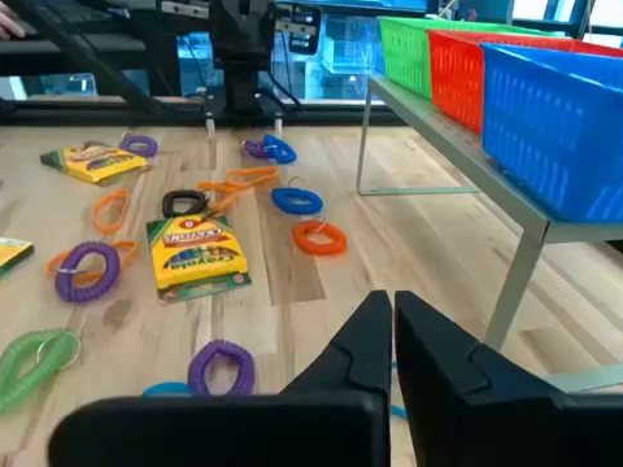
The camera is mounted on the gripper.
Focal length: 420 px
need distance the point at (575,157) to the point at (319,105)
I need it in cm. 67.4 cm.
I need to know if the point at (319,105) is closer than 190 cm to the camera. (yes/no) Yes.
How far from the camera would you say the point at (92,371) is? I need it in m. 0.279 m.
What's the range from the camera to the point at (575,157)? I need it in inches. 6.0 in.
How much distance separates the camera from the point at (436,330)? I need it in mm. 77 mm.
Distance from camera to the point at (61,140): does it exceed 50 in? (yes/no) No.
